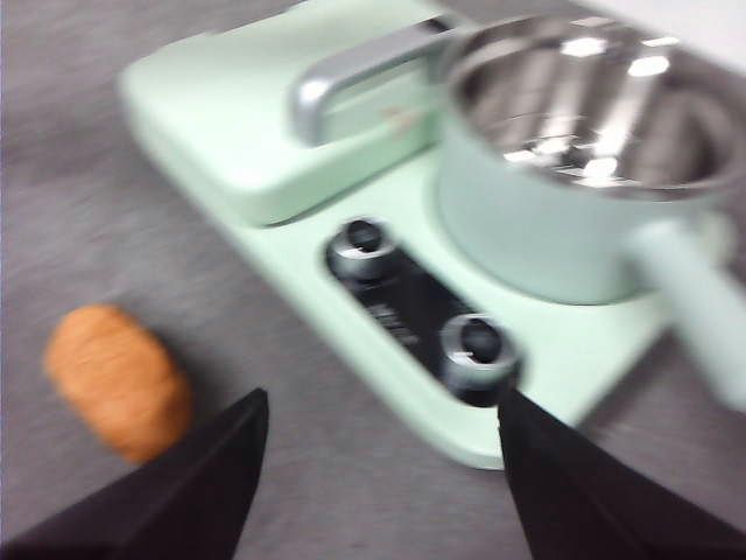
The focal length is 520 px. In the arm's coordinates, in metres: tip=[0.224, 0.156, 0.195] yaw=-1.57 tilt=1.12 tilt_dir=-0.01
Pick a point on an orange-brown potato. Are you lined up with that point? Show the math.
Orange-brown potato: pixel (114, 373)
Spot straight below the gripper: below the picture
Gap right in the picture ≈ -0.130 m
Gap up in the picture ≈ 0.081 m
Picture right, in the arm's axes = (cos(yaw), sin(yaw)) = (cos(-1.57), sin(-1.57)) = (0.001, -1.000)
Picture up, in the arm's axes = (-sin(yaw), cos(yaw)) = (1.000, 0.001)
Move = gap right · picture right + gap up · picture up = -0.130 · (0.001, -1.000) + 0.081 · (1.000, 0.001) = (0.081, 0.130) m
Target = tip + move = (0.224, 0.156) + (0.081, 0.130) = (0.305, 0.286) m
Length of the move = √(0.081² + 0.130²) = 0.153 m
Lined up (within 0.02 m)? 0.153 ≥ 0.02, so no
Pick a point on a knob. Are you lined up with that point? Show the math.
Knob: pixel (364, 256)
Spot straight below the gripper: below the picture
Gap right in the picture ≈ -0.008 m
Gap up in the picture ≈ 0.138 m
Picture right, in the arm's axes = (cos(yaw), sin(yaw)) = (cos(-1.57), sin(-1.57)) = (0.001, -1.000)
Picture up, in the arm's axes = (-sin(yaw), cos(yaw)) = (1.000, 0.001)
Move = gap right · picture right + gap up · picture up = -0.008 · (0.001, -1.000) + 0.138 · (1.000, 0.001) = (0.138, 0.008) m
Target = tip + move = (0.224, 0.156) + (0.138, 0.008) = (0.362, 0.164) m
Length of the move = √(0.138² + 0.008²) = 0.138 m
Lined up (within 0.02 m)? 0.138 ≥ 0.02, so no
